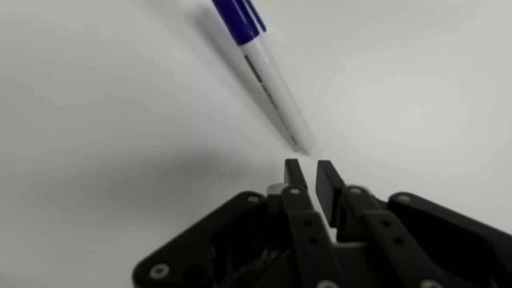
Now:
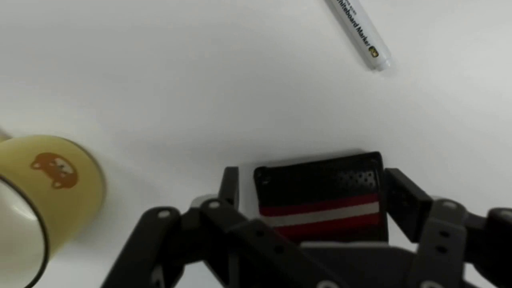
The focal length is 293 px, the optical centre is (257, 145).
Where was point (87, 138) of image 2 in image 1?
out of view
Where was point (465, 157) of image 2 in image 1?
hidden
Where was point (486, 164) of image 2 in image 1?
hidden
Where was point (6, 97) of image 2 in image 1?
out of view
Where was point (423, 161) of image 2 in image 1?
hidden
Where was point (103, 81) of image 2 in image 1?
out of view
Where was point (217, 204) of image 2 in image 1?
on the gripper
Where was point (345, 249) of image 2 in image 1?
on the gripper
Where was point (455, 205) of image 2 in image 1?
on the gripper
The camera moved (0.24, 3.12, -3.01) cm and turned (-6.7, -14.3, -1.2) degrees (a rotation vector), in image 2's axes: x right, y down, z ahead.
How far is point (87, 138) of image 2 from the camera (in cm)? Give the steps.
Match in image 1: out of view, so can't triangulate
Estimated depth: about 24.6 cm
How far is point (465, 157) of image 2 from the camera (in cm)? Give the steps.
Match in image 1: hidden, so can't triangulate
Estimated depth: about 25.5 cm
